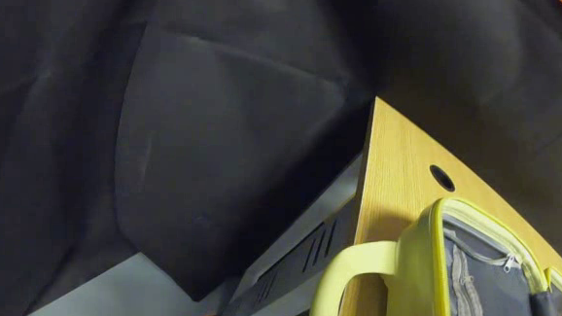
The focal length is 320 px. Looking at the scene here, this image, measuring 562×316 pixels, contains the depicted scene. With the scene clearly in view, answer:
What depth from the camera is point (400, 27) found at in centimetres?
44.2

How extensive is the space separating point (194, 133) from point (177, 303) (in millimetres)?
615

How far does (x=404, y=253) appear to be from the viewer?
19.5cm

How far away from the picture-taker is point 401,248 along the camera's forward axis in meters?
0.203

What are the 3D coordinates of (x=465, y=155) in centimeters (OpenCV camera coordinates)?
(38.4, -1.6, 57.1)

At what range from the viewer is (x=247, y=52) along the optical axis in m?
0.482

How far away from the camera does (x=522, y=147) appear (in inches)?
19.00

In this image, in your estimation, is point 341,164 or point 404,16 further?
point 341,164

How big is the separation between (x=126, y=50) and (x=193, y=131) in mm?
211

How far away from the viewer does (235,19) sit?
0.440 m

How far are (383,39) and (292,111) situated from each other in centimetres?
22.2

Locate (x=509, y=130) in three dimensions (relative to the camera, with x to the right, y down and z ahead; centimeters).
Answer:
(43.1, -7.3, 47.5)

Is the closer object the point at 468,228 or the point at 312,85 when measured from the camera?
the point at 468,228

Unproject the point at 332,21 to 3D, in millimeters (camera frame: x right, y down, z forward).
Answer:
(80, -260, 470)

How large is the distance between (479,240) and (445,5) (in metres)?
0.391

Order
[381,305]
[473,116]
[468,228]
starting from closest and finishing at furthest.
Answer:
1. [381,305]
2. [468,228]
3. [473,116]

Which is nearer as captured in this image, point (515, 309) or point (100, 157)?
point (515, 309)

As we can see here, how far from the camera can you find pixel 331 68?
529 millimetres

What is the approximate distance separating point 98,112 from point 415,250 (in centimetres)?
49.5

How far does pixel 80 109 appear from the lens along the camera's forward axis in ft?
1.311

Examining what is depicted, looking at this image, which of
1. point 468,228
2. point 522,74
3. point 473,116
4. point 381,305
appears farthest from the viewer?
point 473,116

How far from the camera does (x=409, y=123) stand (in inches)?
22.54

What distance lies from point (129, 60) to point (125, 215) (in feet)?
1.377
